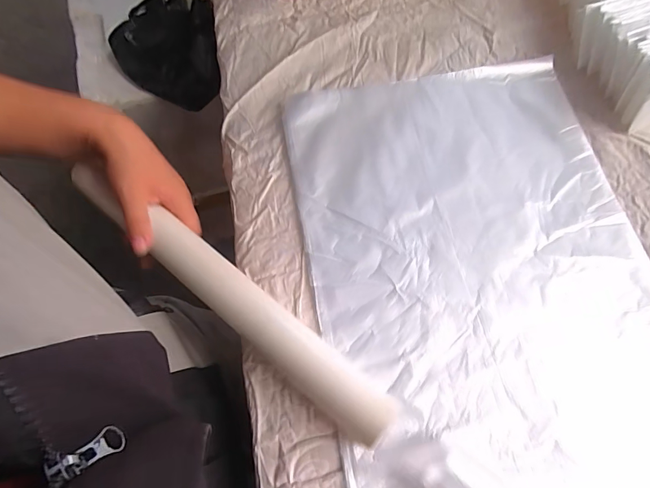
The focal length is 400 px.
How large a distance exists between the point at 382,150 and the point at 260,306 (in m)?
0.200

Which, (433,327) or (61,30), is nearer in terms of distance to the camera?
(433,327)

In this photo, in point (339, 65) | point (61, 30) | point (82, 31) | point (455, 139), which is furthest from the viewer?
point (61, 30)

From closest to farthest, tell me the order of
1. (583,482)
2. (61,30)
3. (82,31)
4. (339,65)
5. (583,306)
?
(583,482) → (583,306) → (339,65) → (82,31) → (61,30)

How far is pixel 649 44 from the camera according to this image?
389mm

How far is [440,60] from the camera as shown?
45.1cm

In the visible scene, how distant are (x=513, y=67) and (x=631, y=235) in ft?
0.695

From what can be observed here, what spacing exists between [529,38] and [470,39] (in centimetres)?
6.7

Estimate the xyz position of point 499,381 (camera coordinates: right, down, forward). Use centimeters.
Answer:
(14.3, 11.3, 32.8)

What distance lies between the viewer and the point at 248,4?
0.487 meters

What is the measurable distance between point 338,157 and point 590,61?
30.5cm

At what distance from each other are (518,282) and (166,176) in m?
0.331

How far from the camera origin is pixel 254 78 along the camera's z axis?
44.5cm

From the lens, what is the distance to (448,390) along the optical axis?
325mm

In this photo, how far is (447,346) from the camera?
0.337m

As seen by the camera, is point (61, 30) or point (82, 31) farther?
point (61, 30)

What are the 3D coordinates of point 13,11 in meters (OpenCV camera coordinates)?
(-1.025, -0.767, 1.314)

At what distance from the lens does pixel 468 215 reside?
38.3 cm

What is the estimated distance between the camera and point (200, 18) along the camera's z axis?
0.571 meters

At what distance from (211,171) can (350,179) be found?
501mm

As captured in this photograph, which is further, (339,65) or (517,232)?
(339,65)

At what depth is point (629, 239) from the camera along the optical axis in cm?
36.9

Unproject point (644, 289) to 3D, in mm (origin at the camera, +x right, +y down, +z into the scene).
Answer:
(280, 40, 350)
